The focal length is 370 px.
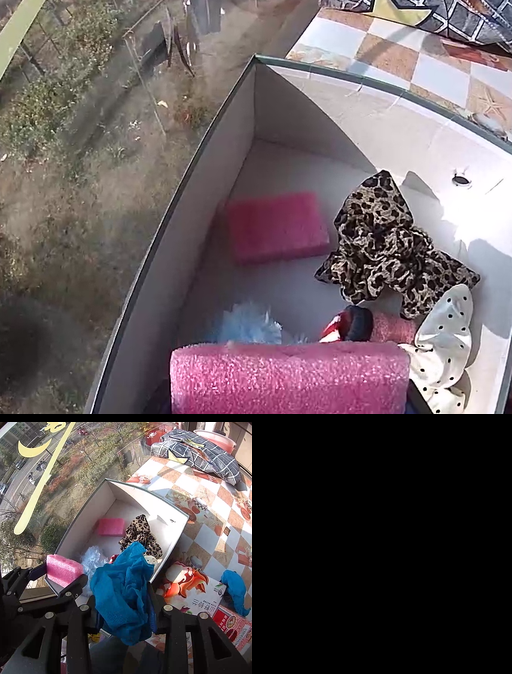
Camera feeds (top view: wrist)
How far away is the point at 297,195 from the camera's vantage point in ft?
0.91

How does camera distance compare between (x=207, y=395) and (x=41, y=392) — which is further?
(x=41, y=392)

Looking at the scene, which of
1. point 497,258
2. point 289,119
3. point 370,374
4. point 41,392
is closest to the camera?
point 370,374

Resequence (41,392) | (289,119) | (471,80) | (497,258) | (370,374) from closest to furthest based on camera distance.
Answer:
(370,374), (497,258), (289,119), (471,80), (41,392)

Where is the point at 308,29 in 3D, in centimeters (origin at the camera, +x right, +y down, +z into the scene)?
(5.5, -21.6, 40.0)

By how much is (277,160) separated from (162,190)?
0.98 metres

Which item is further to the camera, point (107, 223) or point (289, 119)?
point (107, 223)

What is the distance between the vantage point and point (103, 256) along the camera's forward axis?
3.709 feet

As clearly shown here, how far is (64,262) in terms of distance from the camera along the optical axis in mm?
1124

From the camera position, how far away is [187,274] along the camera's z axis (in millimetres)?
248

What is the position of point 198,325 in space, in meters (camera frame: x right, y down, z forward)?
(-0.042, 0.084, 0.255)

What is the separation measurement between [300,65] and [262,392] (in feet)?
0.69

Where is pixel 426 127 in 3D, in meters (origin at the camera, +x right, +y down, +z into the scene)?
(0.119, -0.063, 0.242)

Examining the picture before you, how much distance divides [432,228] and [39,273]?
1.23 metres

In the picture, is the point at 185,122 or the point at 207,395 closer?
the point at 207,395

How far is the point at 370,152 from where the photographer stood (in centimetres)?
29.1

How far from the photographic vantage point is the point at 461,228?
0.932 feet

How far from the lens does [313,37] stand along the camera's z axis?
39.2 centimetres

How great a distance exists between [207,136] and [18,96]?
186.8cm

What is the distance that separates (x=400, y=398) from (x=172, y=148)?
129.7cm

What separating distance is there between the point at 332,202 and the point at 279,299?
0.300 ft

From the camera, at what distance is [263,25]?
1516 mm

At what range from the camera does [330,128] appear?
0.29 meters
